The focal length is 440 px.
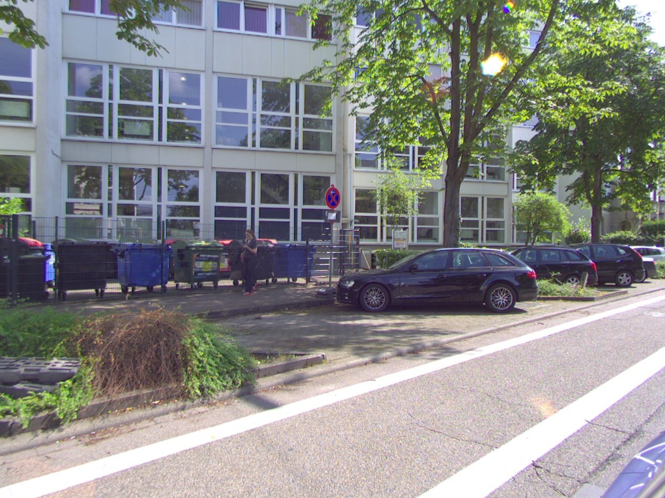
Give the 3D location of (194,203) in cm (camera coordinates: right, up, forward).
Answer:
(-544, 172, 1703)

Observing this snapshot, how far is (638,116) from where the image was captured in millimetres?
20180

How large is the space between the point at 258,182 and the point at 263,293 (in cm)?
689

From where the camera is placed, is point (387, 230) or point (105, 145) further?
point (387, 230)

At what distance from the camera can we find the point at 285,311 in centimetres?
1024

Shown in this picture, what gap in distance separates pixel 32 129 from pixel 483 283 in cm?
1436

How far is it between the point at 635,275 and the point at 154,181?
59.3ft

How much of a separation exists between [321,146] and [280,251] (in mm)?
6141

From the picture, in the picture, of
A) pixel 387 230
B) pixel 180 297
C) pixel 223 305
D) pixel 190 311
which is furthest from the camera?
pixel 387 230

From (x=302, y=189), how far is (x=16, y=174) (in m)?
13.1

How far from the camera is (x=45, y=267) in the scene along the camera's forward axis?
953 centimetres

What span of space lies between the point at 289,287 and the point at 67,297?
625 cm

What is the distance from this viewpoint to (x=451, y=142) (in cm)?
1338

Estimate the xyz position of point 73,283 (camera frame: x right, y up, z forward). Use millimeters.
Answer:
(-6012, -780, 9799)

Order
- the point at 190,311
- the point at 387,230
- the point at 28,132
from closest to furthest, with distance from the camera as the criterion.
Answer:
the point at 190,311 < the point at 28,132 < the point at 387,230

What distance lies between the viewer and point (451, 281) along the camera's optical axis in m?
10.2

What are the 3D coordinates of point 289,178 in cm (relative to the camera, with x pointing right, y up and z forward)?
(-178, 280, 1815)

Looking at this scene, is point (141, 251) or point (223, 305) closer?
point (223, 305)

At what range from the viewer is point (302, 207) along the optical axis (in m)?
18.4

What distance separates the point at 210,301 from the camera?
10616mm

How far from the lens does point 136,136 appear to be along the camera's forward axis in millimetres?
16445

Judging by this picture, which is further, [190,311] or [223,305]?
[223,305]

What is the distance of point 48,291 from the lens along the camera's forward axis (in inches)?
376
